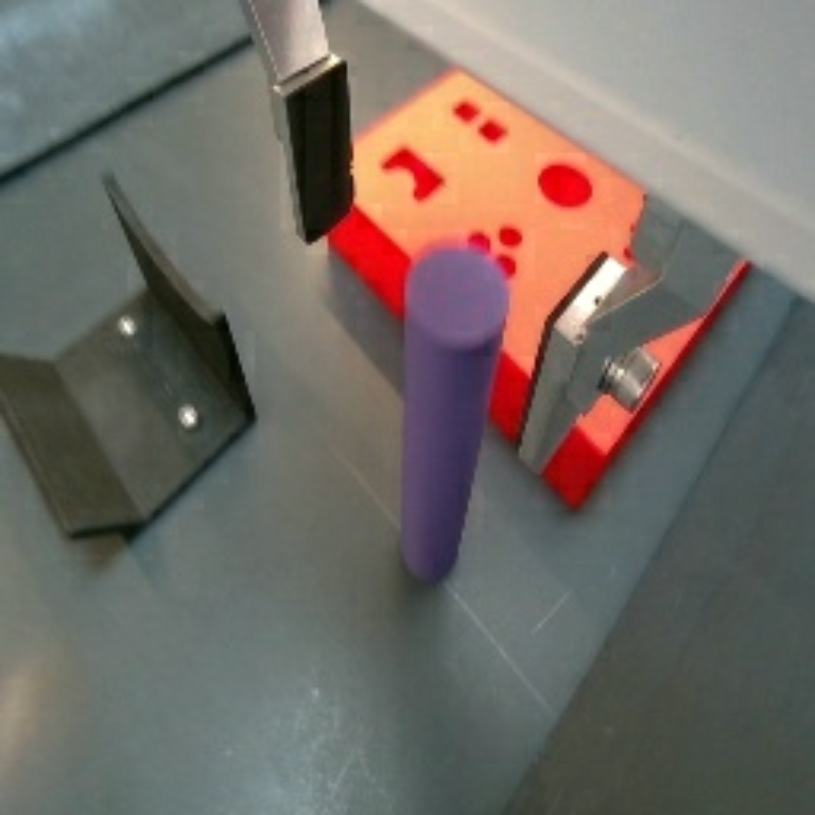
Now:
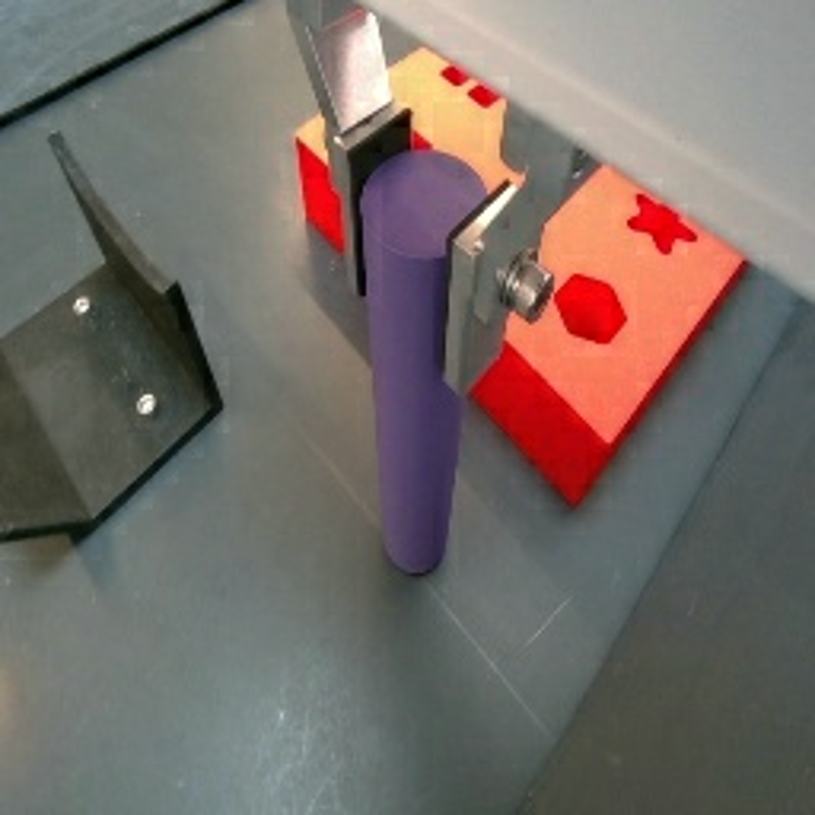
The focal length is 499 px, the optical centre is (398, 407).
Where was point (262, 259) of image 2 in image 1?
[289, 282]
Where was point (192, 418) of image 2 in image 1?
[230, 430]
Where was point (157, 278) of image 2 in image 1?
[201, 305]
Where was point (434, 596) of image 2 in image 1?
[449, 590]
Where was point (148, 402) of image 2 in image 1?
[189, 414]
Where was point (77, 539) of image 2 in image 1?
[130, 539]
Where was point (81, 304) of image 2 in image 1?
[125, 323]
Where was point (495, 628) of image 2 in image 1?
[503, 618]
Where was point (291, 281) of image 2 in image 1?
[315, 303]
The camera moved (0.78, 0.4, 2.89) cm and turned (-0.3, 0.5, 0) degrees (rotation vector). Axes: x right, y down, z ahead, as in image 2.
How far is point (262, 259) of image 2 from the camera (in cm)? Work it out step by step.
Same point in image 1: (289, 282)
Lens distortion: small, but non-square pixels can throw off triangulation
Depth ≈ 32.9 cm
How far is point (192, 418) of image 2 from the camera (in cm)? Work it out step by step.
Same point in image 1: (230, 430)
Lens distortion: small
With the camera's turn undone = (230, 430) rotated by (0.3, -0.5, 0) degrees = (225, 427)
Parallax in x = 225 - 192 = 33 px
Pixels from centre = 225 - 398 = -173 px
Depth = (focal length × move right - pixels from centre × move ahead) / parallax = (499 × 0.78 - (-173) × 2.89) / 33 = (389.22 - (-499.97)) / 33 = 889.19 / 33 = 26.9 cm
